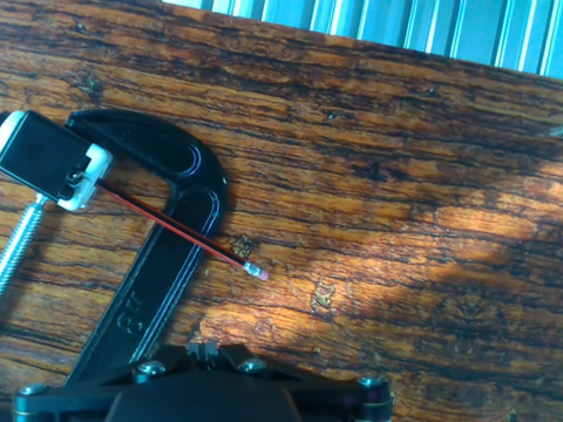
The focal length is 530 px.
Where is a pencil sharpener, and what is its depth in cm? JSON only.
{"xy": [58, 163], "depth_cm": 33.1}
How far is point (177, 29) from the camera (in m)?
0.416
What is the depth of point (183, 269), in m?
0.412
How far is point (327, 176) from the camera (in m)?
0.427
